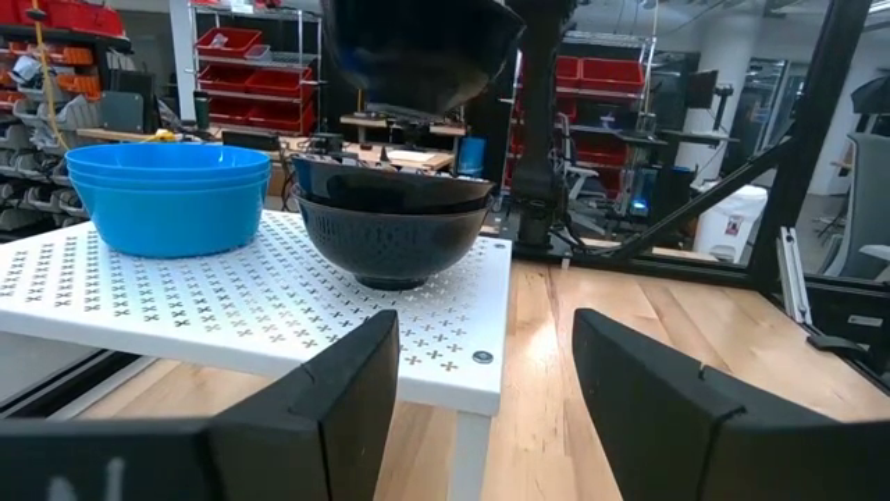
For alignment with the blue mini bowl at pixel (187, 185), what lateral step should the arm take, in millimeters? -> 165 millimeters left
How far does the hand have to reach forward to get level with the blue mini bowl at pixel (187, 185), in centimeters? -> Approx. 16.5 centimeters
